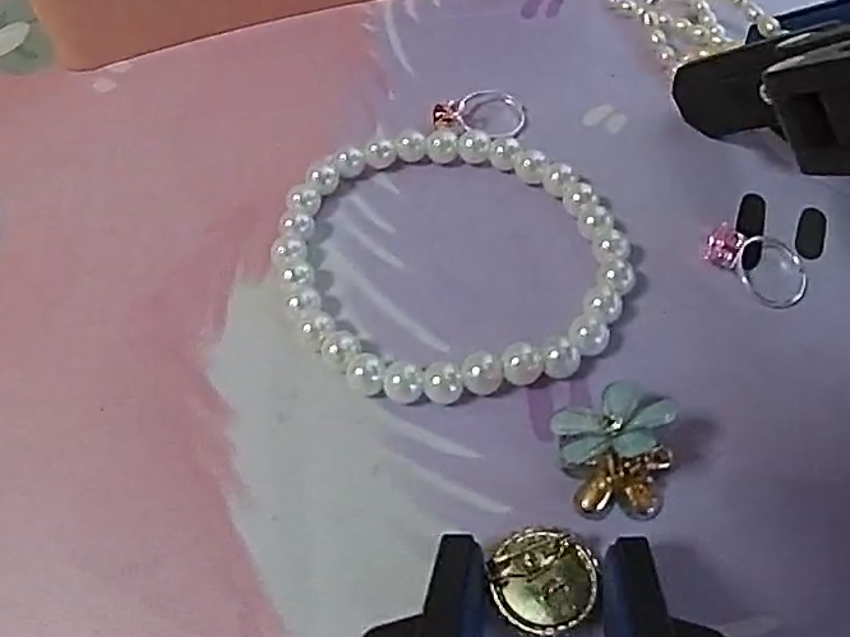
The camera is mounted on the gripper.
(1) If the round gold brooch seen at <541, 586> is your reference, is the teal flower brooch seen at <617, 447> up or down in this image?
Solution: up
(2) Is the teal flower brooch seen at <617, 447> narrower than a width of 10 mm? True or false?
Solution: False
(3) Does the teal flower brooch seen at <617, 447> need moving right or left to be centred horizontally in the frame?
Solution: left
